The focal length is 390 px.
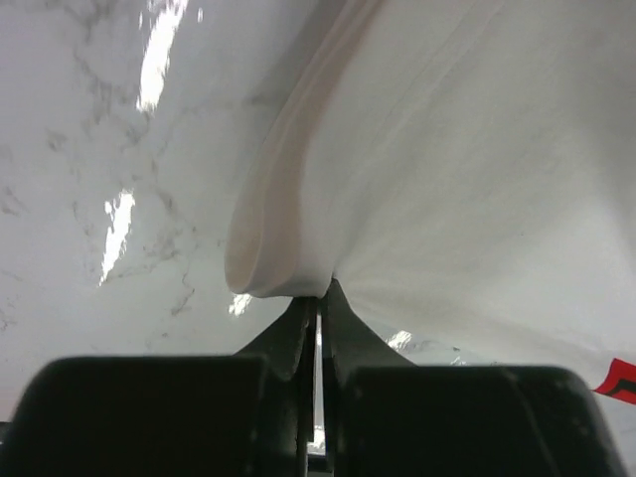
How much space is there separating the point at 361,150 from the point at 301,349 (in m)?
0.066

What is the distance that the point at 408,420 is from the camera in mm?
31

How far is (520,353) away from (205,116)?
189 mm

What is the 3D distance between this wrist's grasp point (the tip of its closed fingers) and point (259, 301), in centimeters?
3.2

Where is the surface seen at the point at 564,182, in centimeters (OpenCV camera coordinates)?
(8.3, -2.0, 13.3)

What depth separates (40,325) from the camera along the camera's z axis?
16.7cm

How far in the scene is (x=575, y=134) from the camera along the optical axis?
0.398ft

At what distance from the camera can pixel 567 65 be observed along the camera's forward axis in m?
0.107

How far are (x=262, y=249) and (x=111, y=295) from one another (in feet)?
0.235

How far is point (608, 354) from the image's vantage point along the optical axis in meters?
0.208

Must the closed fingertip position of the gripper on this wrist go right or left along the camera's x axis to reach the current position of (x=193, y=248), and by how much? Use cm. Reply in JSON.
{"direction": "left", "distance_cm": 4.6}

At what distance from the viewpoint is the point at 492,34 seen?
0.100 metres

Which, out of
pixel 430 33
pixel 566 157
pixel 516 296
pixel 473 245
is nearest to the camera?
pixel 430 33

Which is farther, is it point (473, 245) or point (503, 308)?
point (503, 308)

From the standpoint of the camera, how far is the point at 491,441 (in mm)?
30

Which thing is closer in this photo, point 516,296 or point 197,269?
point 197,269

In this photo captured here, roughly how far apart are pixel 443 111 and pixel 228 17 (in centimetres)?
6.4

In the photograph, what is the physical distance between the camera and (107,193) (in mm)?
124

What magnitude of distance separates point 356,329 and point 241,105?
68 millimetres

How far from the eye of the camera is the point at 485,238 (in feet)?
0.486

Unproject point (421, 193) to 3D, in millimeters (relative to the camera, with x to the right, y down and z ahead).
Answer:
(33, -16, 133)

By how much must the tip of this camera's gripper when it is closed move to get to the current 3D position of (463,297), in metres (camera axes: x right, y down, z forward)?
(0.063, 0.007, 0.021)

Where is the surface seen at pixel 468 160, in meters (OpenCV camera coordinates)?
(0.047, -0.026, 0.125)

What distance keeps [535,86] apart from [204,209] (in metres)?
0.108

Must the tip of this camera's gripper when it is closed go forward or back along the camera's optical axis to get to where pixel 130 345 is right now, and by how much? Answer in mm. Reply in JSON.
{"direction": "forward", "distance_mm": 33}

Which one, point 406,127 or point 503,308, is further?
point 503,308

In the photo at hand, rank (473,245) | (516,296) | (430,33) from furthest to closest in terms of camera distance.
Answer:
(516,296), (473,245), (430,33)
